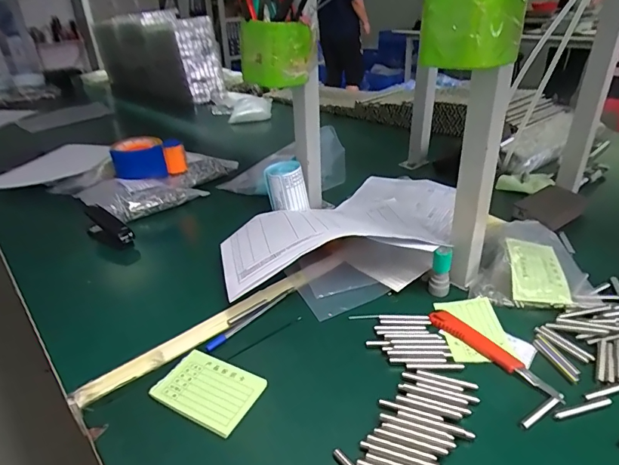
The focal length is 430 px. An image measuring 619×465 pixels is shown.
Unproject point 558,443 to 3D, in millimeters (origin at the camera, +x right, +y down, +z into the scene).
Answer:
(212, 180, 365)

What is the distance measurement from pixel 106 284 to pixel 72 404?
3.296 ft

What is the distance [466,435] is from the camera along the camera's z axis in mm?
370

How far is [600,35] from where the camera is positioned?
2.082 feet

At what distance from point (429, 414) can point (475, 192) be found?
0.252 meters

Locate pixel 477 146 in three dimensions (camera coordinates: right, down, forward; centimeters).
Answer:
(18.5, -9.5, 47.1)

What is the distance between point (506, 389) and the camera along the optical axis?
0.416m

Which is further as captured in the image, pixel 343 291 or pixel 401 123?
pixel 401 123

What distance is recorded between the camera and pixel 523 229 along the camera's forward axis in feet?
2.093

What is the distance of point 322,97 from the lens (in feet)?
5.310

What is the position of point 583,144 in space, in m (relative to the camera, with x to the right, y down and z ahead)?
(0.448, -0.143, 0.698)

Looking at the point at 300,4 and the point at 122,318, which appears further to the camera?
the point at 122,318

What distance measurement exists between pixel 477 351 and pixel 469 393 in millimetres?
64

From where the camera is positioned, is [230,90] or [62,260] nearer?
[62,260]

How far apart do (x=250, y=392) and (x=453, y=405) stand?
0.639 ft

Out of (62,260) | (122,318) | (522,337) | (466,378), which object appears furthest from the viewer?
(122,318)

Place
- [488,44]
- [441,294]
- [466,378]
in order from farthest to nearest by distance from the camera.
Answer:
[441,294] > [466,378] > [488,44]

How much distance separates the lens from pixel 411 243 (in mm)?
519

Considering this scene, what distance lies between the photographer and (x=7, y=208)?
3.364 feet

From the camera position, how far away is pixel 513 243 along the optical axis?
1.856 ft

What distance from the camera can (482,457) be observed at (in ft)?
1.166

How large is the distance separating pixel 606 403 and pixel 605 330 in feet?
0.347

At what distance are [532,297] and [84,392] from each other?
515 mm
